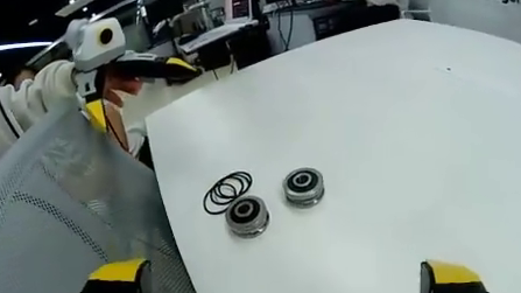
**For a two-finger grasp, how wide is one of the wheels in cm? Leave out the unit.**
4.0

